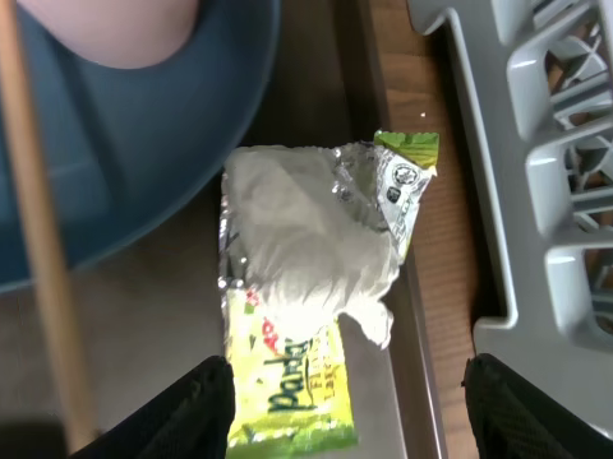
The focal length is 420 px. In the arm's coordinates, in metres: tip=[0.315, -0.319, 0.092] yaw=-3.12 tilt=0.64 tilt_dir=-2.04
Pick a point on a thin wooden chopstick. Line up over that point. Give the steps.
Thin wooden chopstick: pixel (38, 242)
Where the gripper would land: (288, 336)
Gap right in the image ≈ -0.074 m
Gap up in the image ≈ 0.031 m
Image right, in the arm's axes = (cos(yaw), sin(yaw)) = (cos(-3.12), sin(-3.12)) = (-1.000, -0.022)
Image up, in the arm's axes = (-sin(yaw), cos(yaw)) = (0.022, -1.000)
Move = gap right * image right + gap up * image up = -0.074 * (-1.000, -0.022) + 0.031 * (0.022, -1.000) = (0.075, -0.029) m
New position = tip + move = (0.315, -0.319) + (0.075, -0.029) = (0.390, -0.348) m
Distance to move = sqrt(0.075^2 + (-0.029)^2) = 0.080 m
Lined up before the move (within 0.02 m)? 0.080 >= 0.02, so no
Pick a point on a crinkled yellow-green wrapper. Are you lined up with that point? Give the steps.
Crinkled yellow-green wrapper: pixel (286, 388)
Where the gripper would land: (288, 336)
Gap right in the image ≈ 0.003 m
Gap up in the image ≈ -0.025 m
Image right, in the arm's axes = (cos(yaw), sin(yaw)) = (cos(-3.12), sin(-3.12)) = (-1.000, -0.022)
Image up, in the arm's axes = (-sin(yaw), cos(yaw)) = (0.022, -1.000)
Move = gap right * image right + gap up * image up = 0.003 * (-1.000, -0.022) + (-0.025) * (0.022, -1.000) = (-0.004, 0.025) m
New position = tip + move = (0.315, -0.319) + (-0.004, 0.025) = (0.311, -0.294) m
Distance to move = sqrt((-0.004)^2 + 0.025^2) = 0.025 m
Lined up (within 0.02 m)? 0.025 >= 0.02, so no
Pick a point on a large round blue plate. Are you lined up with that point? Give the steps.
Large round blue plate: pixel (128, 142)
Where the gripper would land: (288, 336)
Gap right in the image ≈ -0.061 m
Gap up in the image ≈ 0.074 m
Image right, in the arm's axes = (cos(yaw), sin(yaw)) = (cos(-3.12), sin(-3.12)) = (-1.000, -0.022)
Image up, in the arm's axes = (-sin(yaw), cos(yaw)) = (0.022, -1.000)
Move = gap right * image right + gap up * image up = -0.061 * (-1.000, -0.022) + 0.074 * (0.022, -1.000) = (0.063, -0.073) m
New position = tip + move = (0.315, -0.319) + (0.063, -0.073) = (0.378, -0.392) m
Distance to move = sqrt(0.063^2 + (-0.073)^2) = 0.096 m
Lined up (within 0.02 m)? 0.096 >= 0.02, so no
